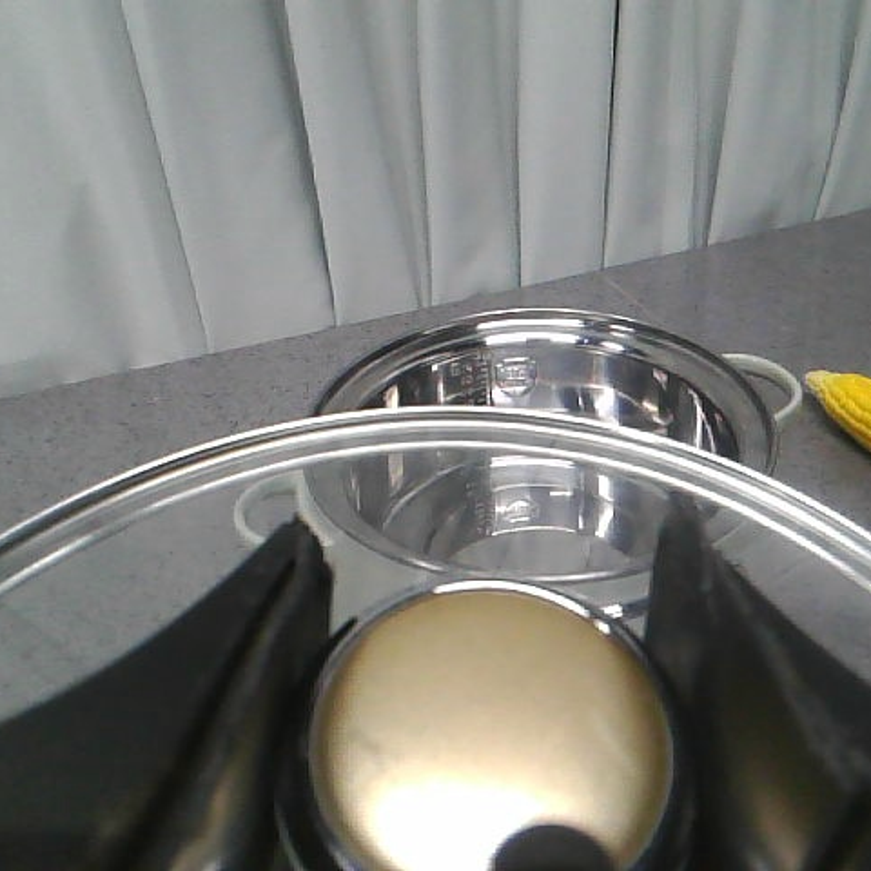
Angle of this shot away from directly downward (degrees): 56°
